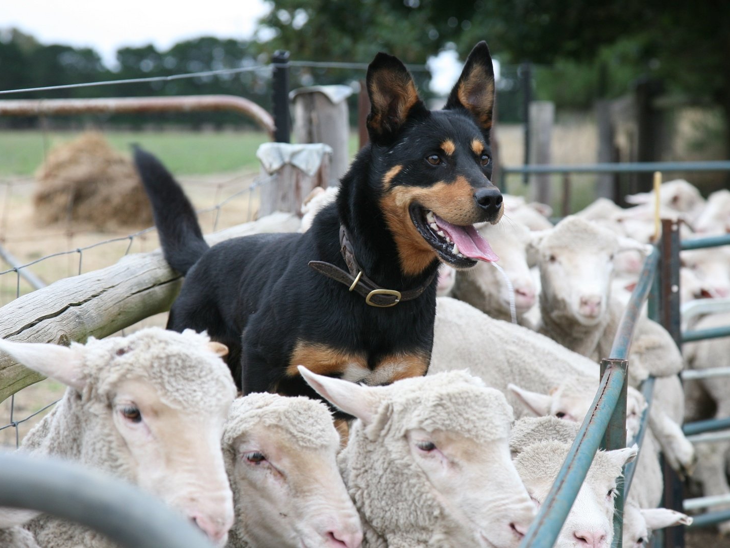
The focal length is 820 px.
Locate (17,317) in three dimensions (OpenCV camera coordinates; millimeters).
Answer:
(-1070, 134, 2586)

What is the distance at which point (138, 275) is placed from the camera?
347 centimetres

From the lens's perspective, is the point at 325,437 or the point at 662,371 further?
the point at 662,371

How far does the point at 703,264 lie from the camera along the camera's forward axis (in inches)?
265

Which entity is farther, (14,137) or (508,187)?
(14,137)

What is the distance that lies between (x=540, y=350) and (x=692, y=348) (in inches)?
126

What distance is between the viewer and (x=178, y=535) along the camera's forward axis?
0.71 m

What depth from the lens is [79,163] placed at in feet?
49.6

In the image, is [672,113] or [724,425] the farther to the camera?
[672,113]

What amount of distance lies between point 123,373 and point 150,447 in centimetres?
17

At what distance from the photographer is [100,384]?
6.09ft

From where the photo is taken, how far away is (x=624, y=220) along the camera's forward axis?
22.7 ft

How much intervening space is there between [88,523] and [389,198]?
2.25 metres

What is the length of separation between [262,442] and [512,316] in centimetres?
220

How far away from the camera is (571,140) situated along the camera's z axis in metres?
14.6

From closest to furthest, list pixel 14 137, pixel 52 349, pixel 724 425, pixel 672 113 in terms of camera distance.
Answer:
1. pixel 52 349
2. pixel 724 425
3. pixel 672 113
4. pixel 14 137

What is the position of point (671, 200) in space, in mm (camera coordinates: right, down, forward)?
(3360, -802, 8769)

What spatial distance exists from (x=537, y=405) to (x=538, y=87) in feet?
48.1

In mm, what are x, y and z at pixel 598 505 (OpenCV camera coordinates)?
(603, 597, 2080)

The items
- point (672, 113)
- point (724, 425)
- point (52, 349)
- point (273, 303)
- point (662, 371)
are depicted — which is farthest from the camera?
point (672, 113)

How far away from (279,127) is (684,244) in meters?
2.44

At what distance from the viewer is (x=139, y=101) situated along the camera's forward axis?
218 inches

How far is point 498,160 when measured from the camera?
9.12 m
